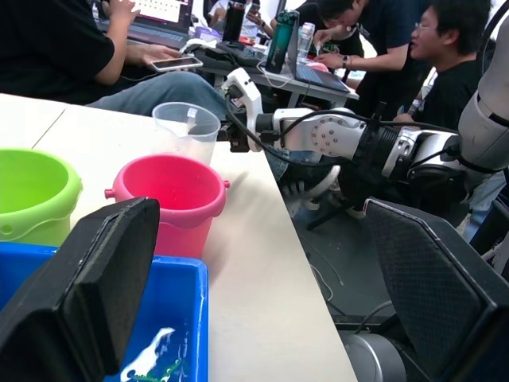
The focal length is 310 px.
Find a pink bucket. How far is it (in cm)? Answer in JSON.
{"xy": [167, 191], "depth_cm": 34.3}
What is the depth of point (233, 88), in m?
0.414
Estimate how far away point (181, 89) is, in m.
0.740
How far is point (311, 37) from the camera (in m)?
1.216
